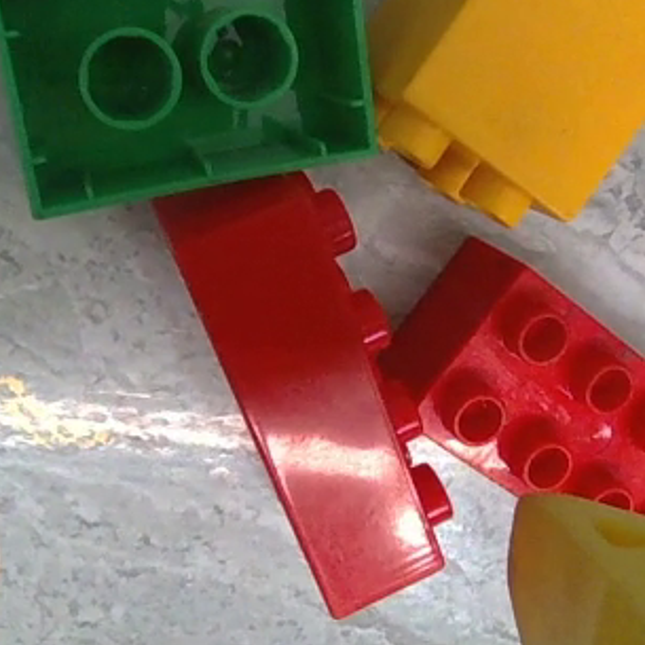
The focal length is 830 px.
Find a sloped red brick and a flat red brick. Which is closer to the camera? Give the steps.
Sloped red brick: pixel (301, 390), depth: about 11.3 cm
Flat red brick: pixel (567, 411), depth: about 13.7 cm
Depths: 11.3 < 13.7
Closer to the camera: sloped red brick
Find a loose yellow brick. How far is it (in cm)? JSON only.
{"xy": [540, 22], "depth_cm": 10.6}
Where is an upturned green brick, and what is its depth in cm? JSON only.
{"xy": [178, 66], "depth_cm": 10.9}
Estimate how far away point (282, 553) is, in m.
0.155
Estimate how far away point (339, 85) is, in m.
0.115
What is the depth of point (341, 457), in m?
0.117
